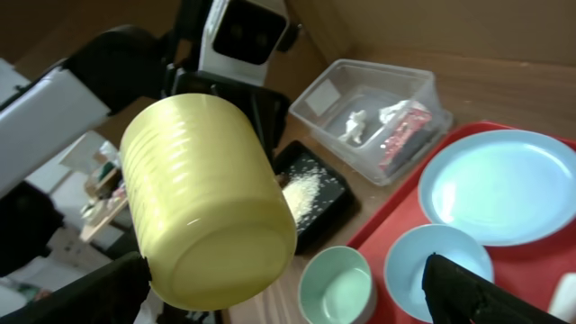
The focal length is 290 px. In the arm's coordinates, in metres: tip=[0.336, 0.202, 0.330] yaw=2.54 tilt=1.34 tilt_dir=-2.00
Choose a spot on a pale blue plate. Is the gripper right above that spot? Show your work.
Pale blue plate: pixel (497, 185)
Going straight down, the gripper lands: below the picture
Gap right in the picture ≈ 0.120 m
Gap up in the picture ≈ 0.234 m
Picture right, in the arm's axes = (cos(yaw), sin(yaw)) = (cos(2.54), sin(2.54)) = (-0.824, 0.566)
Picture up, in the arm's axes = (-sin(yaw), cos(yaw)) = (-0.566, -0.824)
Move = gap right * picture right + gap up * picture up = 0.120 * (-0.824, 0.566) + 0.234 * (-0.566, -0.824) = (-0.231, -0.125) m
New position = tip + move = (0.336, 0.202) + (-0.231, -0.125) = (0.105, 0.077) m
Length of the move = sqrt((-0.231)^2 + (-0.125)^2) = 0.263 m
Lined up (within 0.02 m)? 0.263 >= 0.02, so no
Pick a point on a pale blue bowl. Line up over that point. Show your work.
Pale blue bowl: pixel (430, 238)
Going straight down, the gripper lands: below the picture
Gap right in the picture ≈ 0.014 m
Gap up in the picture ≈ 0.177 m
Picture right, in the arm's axes = (cos(yaw), sin(yaw)) = (cos(2.54), sin(2.54)) = (-0.824, 0.566)
Picture up, in the arm's axes = (-sin(yaw), cos(yaw)) = (-0.566, -0.824)
Move = gap right * picture right + gap up * picture up = 0.014 * (-0.824, 0.566) + 0.177 * (-0.566, -0.824) = (-0.112, -0.138) m
New position = tip + move = (0.336, 0.202) + (-0.112, -0.138) = (0.224, 0.064) m
Length of the move = sqrt((-0.112)^2 + (-0.138)^2) = 0.178 m
Lined up before moving (within 0.02 m)? 0.178 >= 0.02, so no
